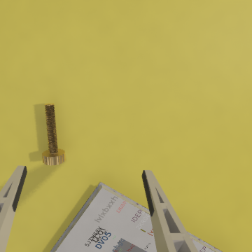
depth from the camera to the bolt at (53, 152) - 17 cm
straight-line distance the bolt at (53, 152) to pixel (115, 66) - 9 cm
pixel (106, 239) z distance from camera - 21 cm
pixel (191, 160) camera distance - 22 cm
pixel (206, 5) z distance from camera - 19 cm
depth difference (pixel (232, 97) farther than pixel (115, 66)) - 3 cm
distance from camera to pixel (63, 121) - 18 cm
